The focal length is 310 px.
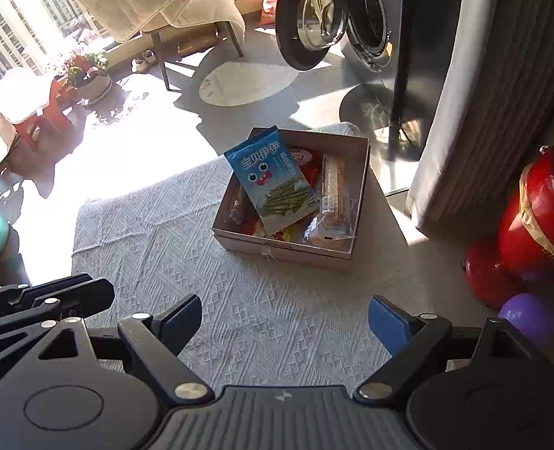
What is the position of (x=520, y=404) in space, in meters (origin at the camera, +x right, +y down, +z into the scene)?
(0.048, 0.036, 0.040)

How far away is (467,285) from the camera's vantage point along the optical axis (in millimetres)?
825

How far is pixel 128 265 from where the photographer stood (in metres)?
0.496

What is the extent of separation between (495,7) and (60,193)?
1.898 m

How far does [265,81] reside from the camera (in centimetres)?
145.7

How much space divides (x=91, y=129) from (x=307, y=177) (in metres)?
1.720

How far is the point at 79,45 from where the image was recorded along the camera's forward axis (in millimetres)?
1431

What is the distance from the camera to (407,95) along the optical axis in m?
1.002

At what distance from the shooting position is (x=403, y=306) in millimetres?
388

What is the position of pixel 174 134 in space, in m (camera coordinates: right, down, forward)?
(-0.496, -0.436, 1.407)

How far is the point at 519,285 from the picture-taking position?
72.2 cm

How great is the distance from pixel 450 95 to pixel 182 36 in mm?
1880

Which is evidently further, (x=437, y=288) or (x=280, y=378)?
(x=437, y=288)

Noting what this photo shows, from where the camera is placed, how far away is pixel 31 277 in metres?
1.202

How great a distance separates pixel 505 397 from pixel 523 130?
2.801 ft

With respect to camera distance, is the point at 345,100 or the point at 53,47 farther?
the point at 53,47

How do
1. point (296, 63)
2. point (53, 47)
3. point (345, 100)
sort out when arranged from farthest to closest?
1. point (53, 47)
2. point (345, 100)
3. point (296, 63)

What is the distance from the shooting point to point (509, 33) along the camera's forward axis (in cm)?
34.5

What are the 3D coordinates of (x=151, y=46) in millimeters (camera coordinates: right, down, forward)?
(-865, -1216, 1760)

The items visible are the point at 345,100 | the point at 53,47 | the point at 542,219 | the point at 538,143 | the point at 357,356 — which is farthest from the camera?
the point at 53,47

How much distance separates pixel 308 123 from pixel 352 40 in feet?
1.513

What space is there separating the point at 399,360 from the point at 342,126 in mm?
536

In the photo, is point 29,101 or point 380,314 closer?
point 380,314
